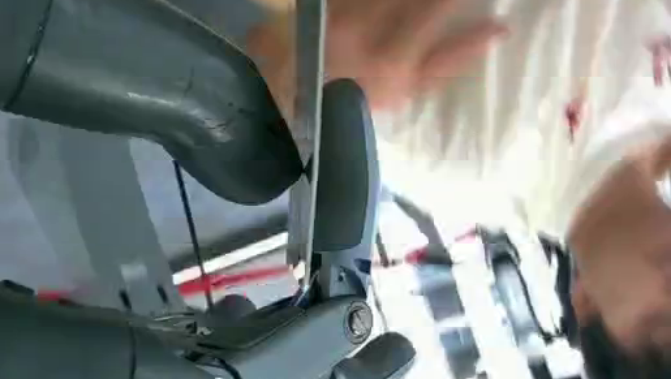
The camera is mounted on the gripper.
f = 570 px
If you measured straight from the surface at x=665, y=154 to the surface at x=398, y=151 with a ruler, what would you get?
A. 0.346 metres
B. 0.642 metres
A
What is the true 3D distance from the surface at x=646, y=179 to the surface at x=486, y=100?
A. 0.218 metres
B. 0.104 metres
C. 0.024 metres
D. 0.050 metres
A
Checking: how far is the surface at x=398, y=151 from my camera right now?
A. 0.467 metres
B. 0.716 metres
C. 1.098 metres
D. 0.304 metres
B
What's the z-distance of the surface at x=486, y=100 from the camera?
A. 0.276 metres
B. 0.441 metres
C. 0.702 metres
C
Camera distance of the surface at x=665, y=154?
A. 1.287 metres
B. 0.749 metres
B
